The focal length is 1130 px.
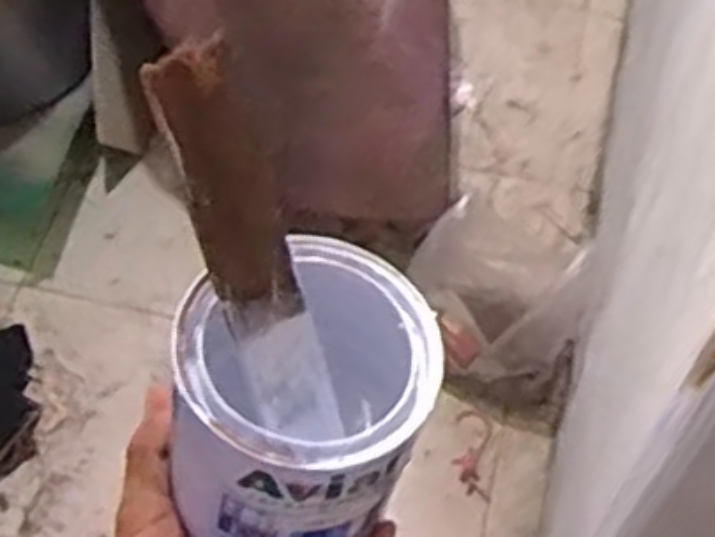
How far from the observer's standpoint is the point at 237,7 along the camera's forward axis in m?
1.67

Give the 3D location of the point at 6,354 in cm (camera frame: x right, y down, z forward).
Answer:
(-58.0, 14.1, 183.6)

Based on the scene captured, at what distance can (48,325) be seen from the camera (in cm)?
188.4

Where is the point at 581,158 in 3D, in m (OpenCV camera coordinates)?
(0.397, -0.196, 2.022)

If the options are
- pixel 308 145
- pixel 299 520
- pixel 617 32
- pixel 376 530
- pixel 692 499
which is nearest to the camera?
pixel 299 520

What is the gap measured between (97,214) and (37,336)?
0.25m

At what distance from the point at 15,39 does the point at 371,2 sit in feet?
2.16

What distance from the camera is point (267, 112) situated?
165.6 cm

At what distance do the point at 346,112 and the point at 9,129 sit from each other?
64.3 cm

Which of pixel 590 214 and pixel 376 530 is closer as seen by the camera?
pixel 376 530

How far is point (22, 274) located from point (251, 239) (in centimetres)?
157.3

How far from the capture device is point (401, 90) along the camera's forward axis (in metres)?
1.69

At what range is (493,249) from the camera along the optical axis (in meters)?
1.67

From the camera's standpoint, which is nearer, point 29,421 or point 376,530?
point 376,530

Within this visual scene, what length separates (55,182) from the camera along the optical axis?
195.6 centimetres

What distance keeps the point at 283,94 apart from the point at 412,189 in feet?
0.78

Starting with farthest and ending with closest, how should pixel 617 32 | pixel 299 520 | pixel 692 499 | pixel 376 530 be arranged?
pixel 617 32 → pixel 692 499 → pixel 376 530 → pixel 299 520

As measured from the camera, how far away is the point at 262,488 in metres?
0.43

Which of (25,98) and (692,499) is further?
(25,98)

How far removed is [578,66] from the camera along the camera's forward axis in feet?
7.00

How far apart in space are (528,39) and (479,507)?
0.95 metres

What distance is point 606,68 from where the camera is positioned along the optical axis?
2.12m

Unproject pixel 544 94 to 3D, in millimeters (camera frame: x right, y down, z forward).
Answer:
(346, -322, 2110)
